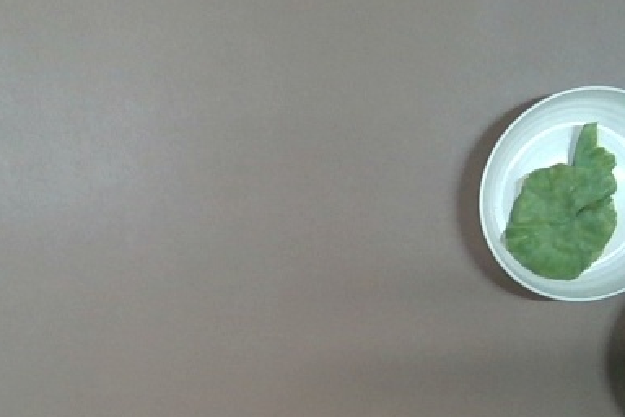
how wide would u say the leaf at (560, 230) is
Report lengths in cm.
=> 11 cm
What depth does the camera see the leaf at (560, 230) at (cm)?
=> 60 cm
